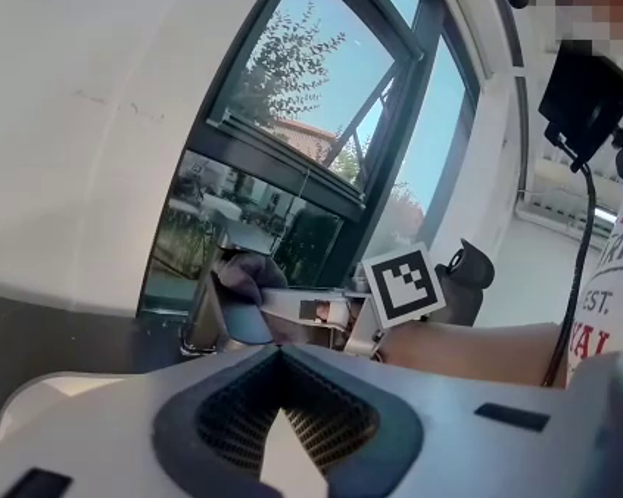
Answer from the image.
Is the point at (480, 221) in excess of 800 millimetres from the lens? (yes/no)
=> Yes
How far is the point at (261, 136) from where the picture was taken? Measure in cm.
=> About 57.2 centimetres
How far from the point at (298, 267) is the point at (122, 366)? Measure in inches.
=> About 33.2 inches
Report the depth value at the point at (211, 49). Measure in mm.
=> About 207 millimetres
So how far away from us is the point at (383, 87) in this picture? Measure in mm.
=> About 866 millimetres
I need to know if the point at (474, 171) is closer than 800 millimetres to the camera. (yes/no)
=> No
